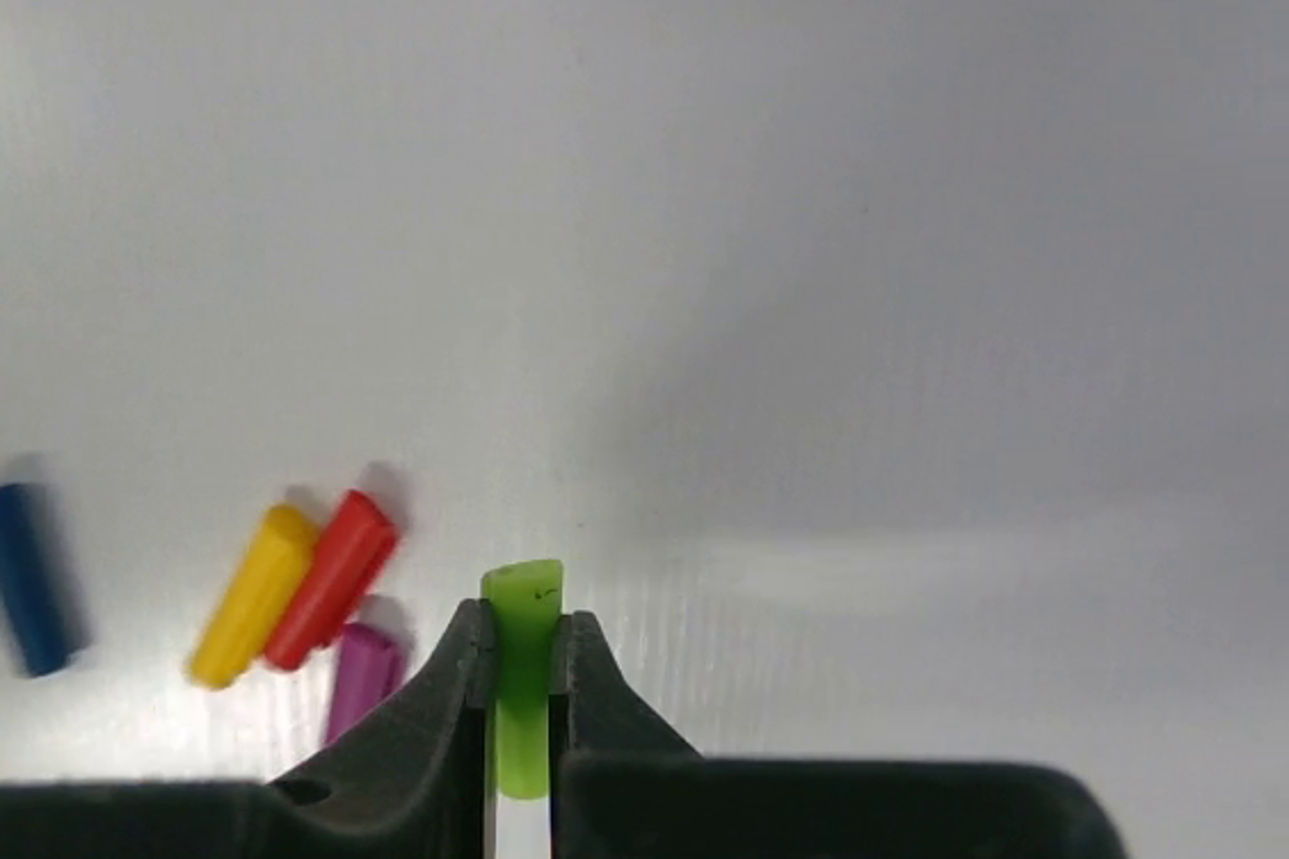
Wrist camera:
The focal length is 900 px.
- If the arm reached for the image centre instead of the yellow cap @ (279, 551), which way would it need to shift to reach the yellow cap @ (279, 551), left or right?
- Left
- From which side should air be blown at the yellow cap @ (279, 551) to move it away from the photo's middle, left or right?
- Right
